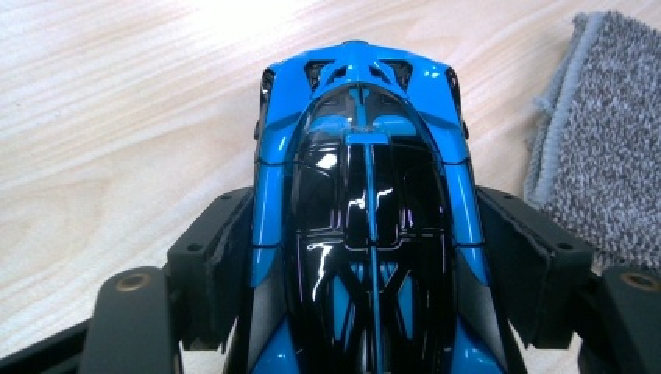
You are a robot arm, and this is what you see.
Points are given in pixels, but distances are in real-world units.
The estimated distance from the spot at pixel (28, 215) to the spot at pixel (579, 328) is 0.17 m.
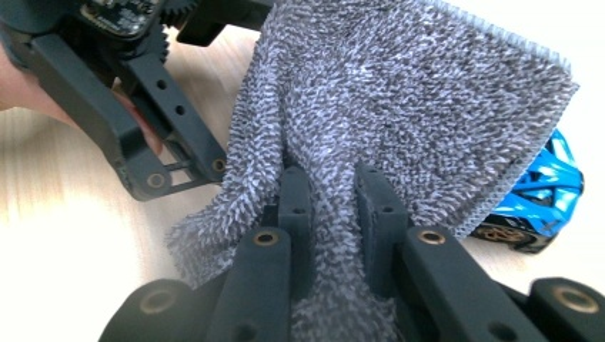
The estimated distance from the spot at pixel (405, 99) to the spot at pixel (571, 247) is 0.11 m.
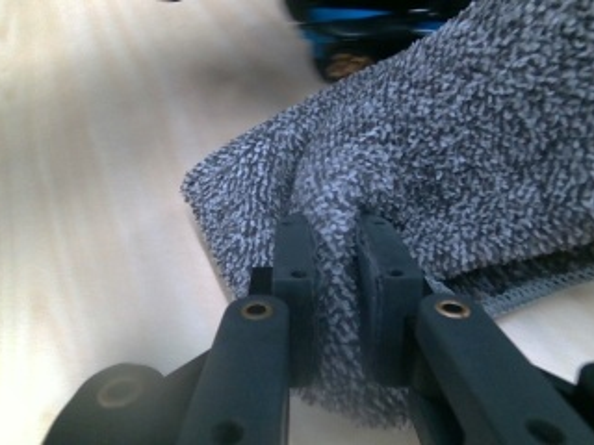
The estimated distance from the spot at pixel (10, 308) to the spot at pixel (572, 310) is 0.19 m.
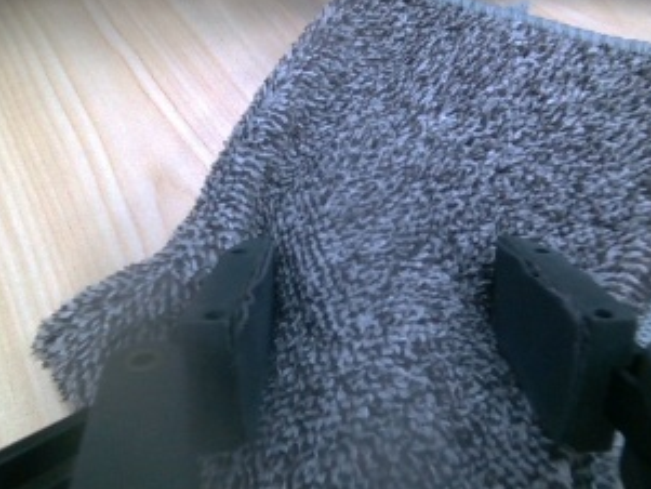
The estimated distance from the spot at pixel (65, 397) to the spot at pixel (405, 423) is 0.06 m.
